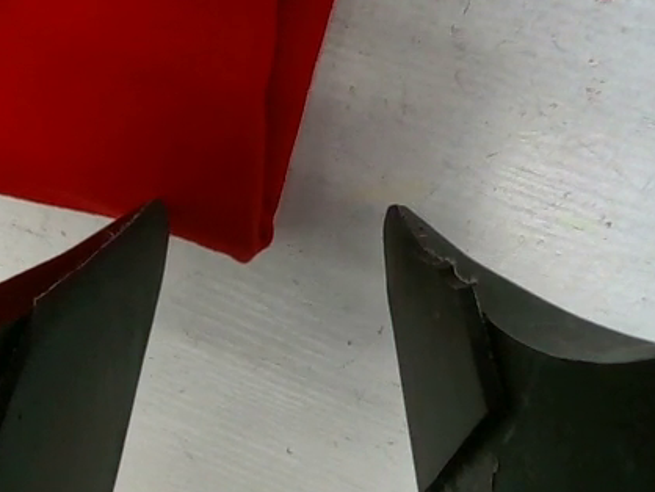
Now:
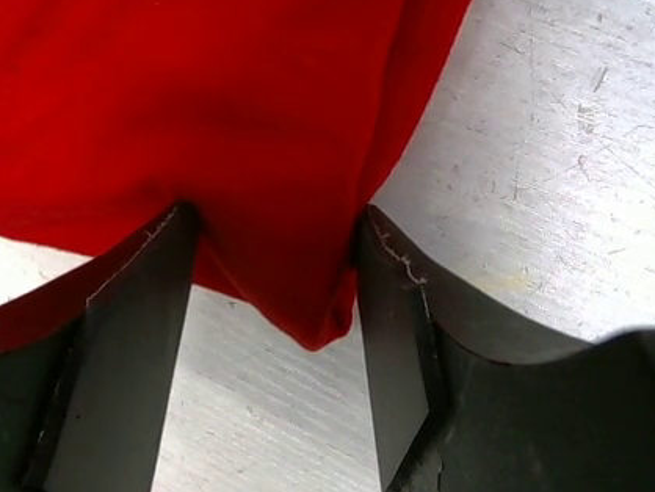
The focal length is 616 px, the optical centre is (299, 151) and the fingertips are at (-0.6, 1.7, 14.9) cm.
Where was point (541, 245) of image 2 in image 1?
[430, 154]
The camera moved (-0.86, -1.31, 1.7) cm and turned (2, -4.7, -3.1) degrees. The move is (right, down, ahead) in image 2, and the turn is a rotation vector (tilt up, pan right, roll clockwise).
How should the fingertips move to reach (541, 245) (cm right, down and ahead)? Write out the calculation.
In image 1: (430, 154)
Lens distortion: small
Corrected for the turn = (430, 154) rotated by (-2, 4.7, 3.1) degrees = (483, 184)
Shift in y = 184 − 245 = -61 px
Pixels from centre = 184 − 151 = 33 px
Depth = (focal length × move down − pixels from centre × move ahead) ÷ shift = (616 × (-1.31) − 33 × 1.7) ÷ (-61) = (-806.96 − 56.1) ÷ (-61) = -863.06 ÷ (-61) = 14.1 cm
Right of the camera = (x − centre x) × depth ÷ focal length = (541 − 299) × 14.1 ÷ 616 = 5.5 cm
Down from the camera = (y − centre y) × depth ÷ focal length = (245 − 151) × 14.1 ÷ 616 = 2.2 cm
From the fingertips = (right, down, depth) − fingertips = (5.5, 2.2, 14.1) − (-0.6, 1.7, 14.9) = (6.1, 0.5, -0.8) cm
Between the fingers? no
